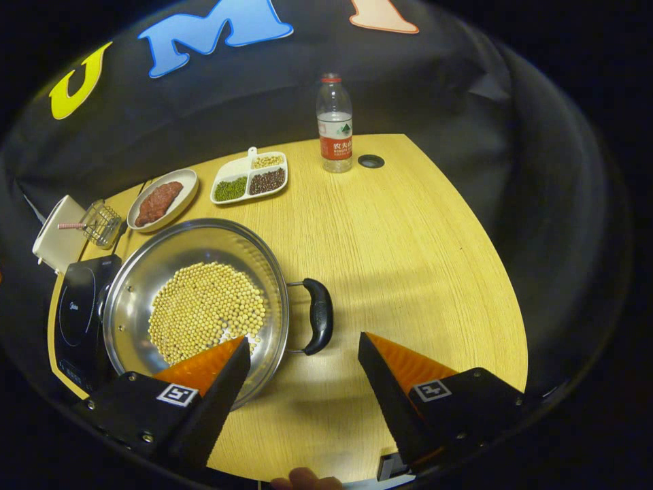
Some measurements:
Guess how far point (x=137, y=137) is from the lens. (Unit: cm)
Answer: 36.5
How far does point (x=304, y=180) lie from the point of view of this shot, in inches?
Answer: 16.2
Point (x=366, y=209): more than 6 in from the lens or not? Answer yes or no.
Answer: yes
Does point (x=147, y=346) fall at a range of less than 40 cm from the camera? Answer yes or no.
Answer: yes
